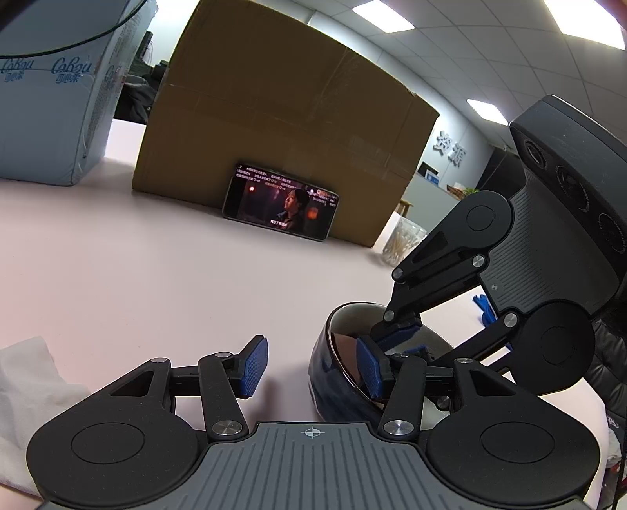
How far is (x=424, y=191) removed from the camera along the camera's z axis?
3.304 metres

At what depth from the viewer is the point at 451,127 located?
4.726m

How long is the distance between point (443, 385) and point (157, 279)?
0.219m

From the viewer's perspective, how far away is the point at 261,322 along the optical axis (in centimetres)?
23.3

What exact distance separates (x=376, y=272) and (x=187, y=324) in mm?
328

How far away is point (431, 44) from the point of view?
106.45 inches

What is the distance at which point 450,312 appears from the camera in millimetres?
451

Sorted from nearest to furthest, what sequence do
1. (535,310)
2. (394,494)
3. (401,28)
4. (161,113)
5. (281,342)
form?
(394,494)
(535,310)
(281,342)
(161,113)
(401,28)

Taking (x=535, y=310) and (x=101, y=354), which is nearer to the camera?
(x=535, y=310)

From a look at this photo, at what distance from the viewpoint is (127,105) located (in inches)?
40.65

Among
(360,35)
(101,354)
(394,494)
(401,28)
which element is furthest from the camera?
(360,35)

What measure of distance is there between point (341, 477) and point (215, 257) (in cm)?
26.9

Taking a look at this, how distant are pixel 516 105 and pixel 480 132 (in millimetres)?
2205

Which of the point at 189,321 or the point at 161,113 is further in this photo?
the point at 161,113

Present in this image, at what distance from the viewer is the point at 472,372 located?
3.19 inches

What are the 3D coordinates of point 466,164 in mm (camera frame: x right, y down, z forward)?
(3165, -2214, 5229)

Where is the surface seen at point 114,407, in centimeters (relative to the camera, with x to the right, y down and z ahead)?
(-5.5, 3.8, 6.0)

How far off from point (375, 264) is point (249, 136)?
28.7 cm

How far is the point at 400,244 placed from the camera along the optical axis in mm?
510

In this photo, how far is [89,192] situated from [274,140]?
0.852 feet

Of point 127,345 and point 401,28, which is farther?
point 401,28

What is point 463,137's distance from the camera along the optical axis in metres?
4.886

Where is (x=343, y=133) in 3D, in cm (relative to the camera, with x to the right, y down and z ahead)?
(4.4, -20.6, 40.4)
